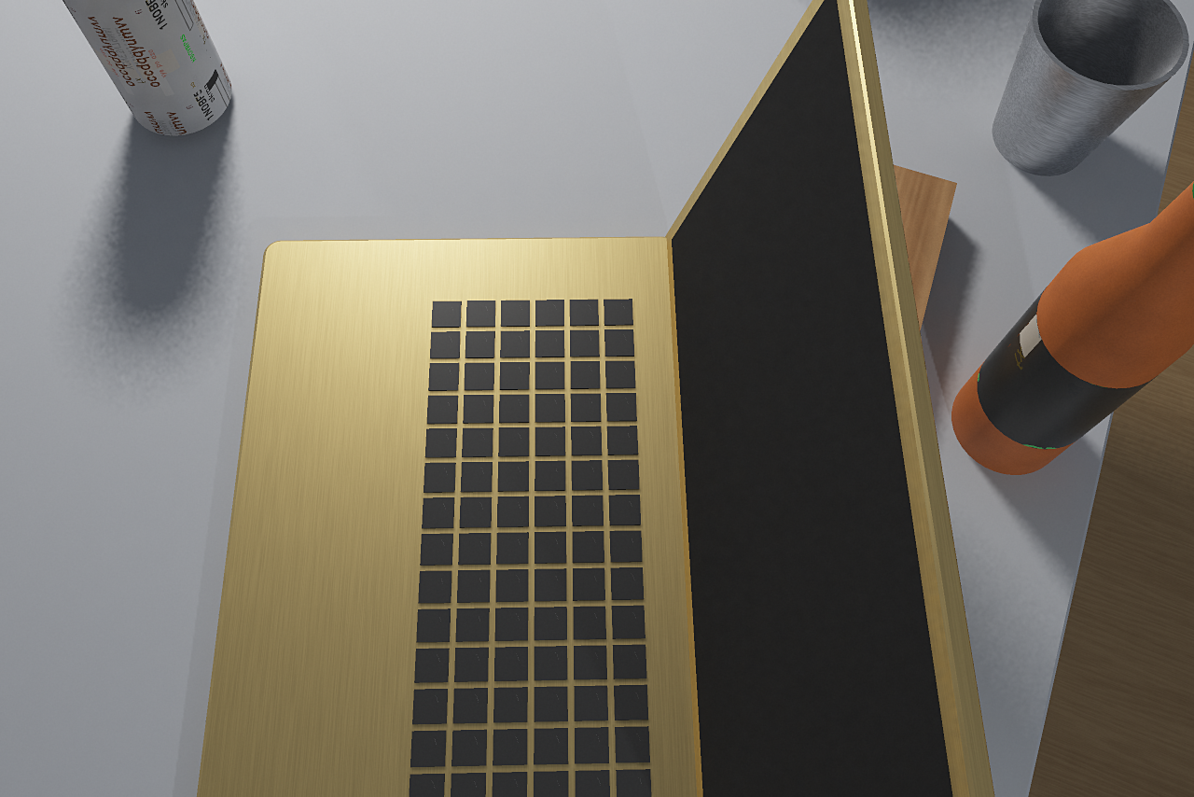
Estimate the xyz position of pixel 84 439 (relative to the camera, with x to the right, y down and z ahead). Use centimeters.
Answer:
(-27.4, 2.2, 55.1)

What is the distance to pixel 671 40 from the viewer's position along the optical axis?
66.4 centimetres

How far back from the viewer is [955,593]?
0.307 metres

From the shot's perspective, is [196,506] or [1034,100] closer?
[196,506]

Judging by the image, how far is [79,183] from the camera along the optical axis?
61.5 cm

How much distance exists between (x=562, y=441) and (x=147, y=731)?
24.4cm

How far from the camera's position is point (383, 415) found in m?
0.546

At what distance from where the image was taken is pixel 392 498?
20.80 inches

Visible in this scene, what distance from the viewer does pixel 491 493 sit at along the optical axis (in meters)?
0.530

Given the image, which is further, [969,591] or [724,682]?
[969,591]

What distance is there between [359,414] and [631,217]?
0.197 metres

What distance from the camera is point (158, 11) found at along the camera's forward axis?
1.783 ft

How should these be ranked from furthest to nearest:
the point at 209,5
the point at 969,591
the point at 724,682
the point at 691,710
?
the point at 209,5 → the point at 969,591 → the point at 691,710 → the point at 724,682

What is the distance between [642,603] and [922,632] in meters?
0.213

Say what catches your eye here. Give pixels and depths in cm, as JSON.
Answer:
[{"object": "cup", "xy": [1073, 105], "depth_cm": 55.8}]

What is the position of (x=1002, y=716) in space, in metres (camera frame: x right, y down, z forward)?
(0.197, 0.154, 0.502)

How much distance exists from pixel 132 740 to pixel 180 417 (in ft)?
0.545

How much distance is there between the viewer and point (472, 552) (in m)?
0.517
